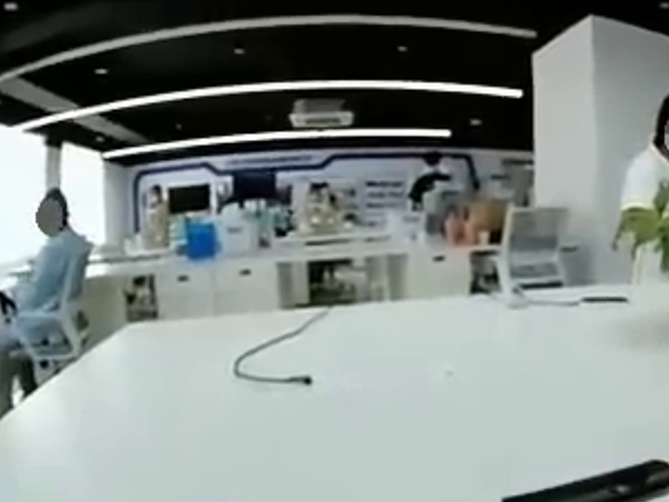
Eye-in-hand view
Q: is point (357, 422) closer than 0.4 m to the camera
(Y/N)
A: N
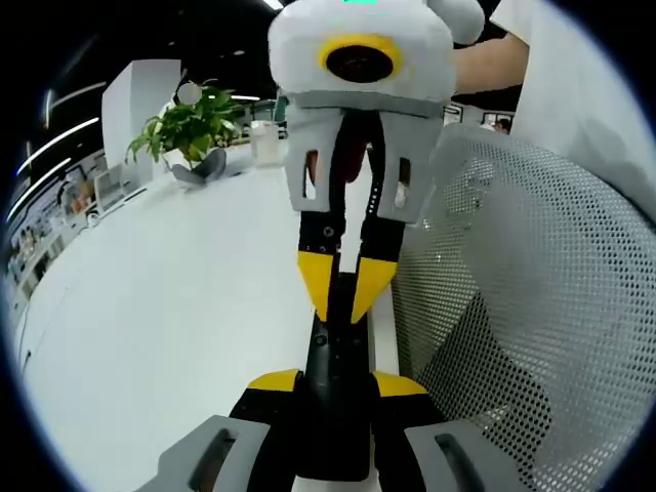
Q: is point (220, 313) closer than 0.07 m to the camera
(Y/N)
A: N
